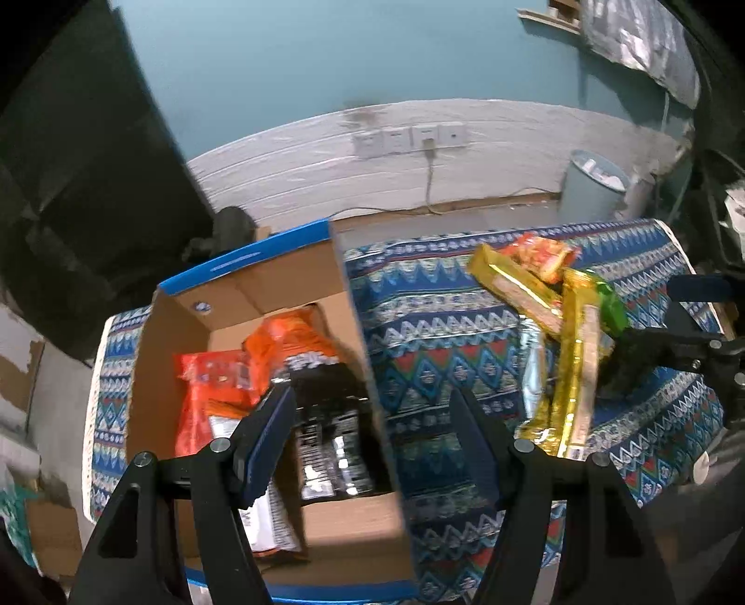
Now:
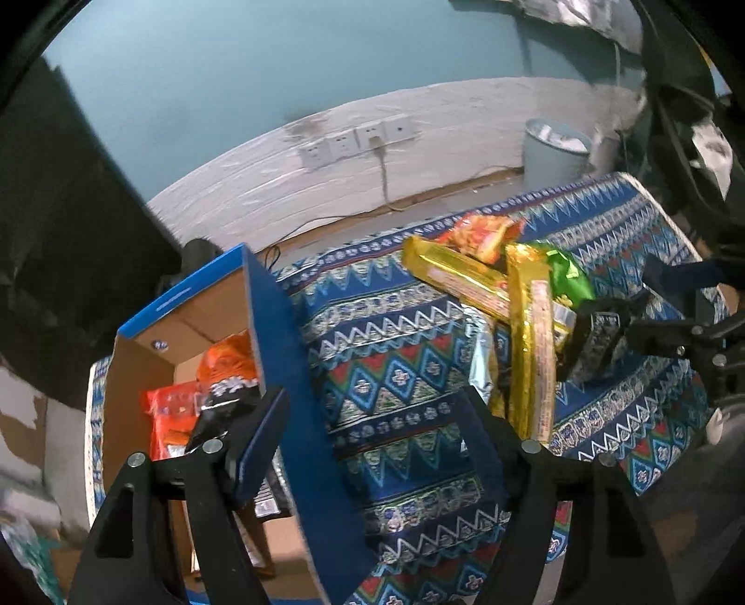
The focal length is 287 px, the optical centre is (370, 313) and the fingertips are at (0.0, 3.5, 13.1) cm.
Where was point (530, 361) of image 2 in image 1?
[578, 373]
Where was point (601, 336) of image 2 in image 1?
[630, 362]
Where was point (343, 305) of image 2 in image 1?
[411, 297]
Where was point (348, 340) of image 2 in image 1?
[416, 332]
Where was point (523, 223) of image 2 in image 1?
[577, 251]
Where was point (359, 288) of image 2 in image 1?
[426, 283]
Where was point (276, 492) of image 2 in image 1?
[332, 474]
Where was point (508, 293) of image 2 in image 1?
[562, 312]
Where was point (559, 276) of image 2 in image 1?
[602, 304]
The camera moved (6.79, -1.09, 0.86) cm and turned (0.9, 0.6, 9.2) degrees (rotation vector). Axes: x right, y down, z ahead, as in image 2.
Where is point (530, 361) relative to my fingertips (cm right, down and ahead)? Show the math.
Match in image 1: (578, 373)
Lens distortion: too large to triangulate
Depth ≈ 20.1 cm
Right of the camera ≈ 12.7 cm
Down from the camera ≈ 3.8 cm
Offset = (right, down, depth) − fingertips = (12.7, 3.8, 20.1) − (0.0, 3.5, 13.1) = (12.7, 0.3, 7.0) cm
Is that point where the fingertips would close? no
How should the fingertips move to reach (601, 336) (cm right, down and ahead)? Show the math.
Match in image 1: (630, 362)
Lens distortion: too large to triangulate
Depth ≈ 17.8 cm
Right of the camera ≈ 18.9 cm
Down from the camera ≈ 1.9 cm
Offset = (right, down, depth) − fingertips = (18.9, 1.9, 17.8) − (0.0, 3.5, 13.1) = (18.9, -1.6, 4.7) cm
Is that point where the fingertips would close? no
